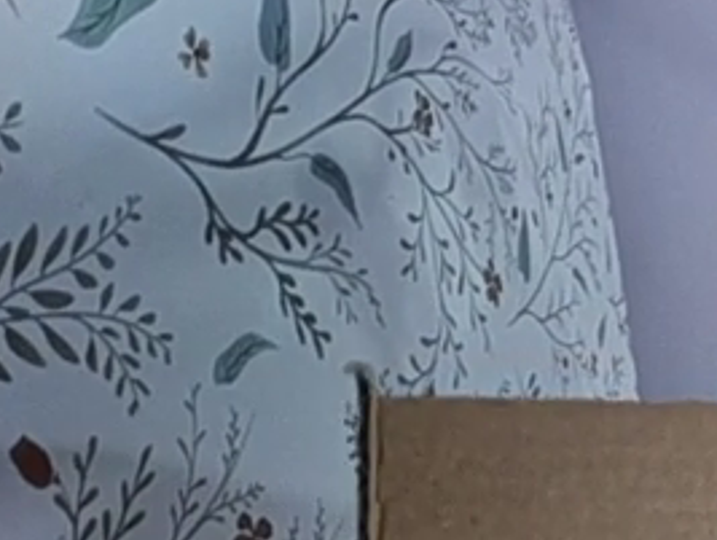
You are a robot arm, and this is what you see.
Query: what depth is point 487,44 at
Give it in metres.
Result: 0.374 metres.
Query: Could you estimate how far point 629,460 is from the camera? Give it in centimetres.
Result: 12.6 centimetres.
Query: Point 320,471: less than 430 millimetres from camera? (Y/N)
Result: Y.
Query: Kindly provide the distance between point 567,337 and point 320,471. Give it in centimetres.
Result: 24.4 centimetres.
